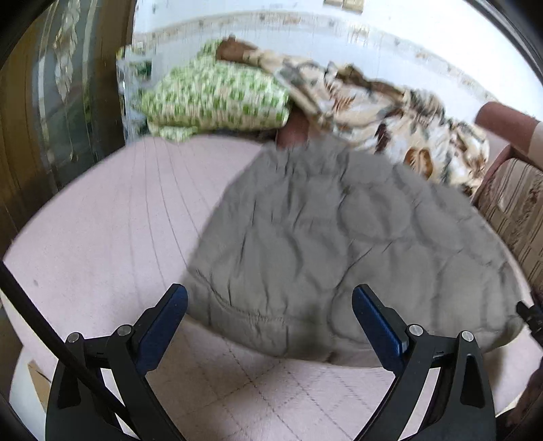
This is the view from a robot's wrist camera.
Input: Is the spot at pixel <199, 161> nearer to the point the photo was taken from than the pink bed cover located at <101, 237>? Answer yes or no. It may not be in the frame, in which case answer null.
Output: No.
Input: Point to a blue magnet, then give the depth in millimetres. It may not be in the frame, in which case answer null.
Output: null
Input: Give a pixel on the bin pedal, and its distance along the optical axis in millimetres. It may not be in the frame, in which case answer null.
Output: null
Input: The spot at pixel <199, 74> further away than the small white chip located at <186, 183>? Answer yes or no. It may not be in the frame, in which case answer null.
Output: null
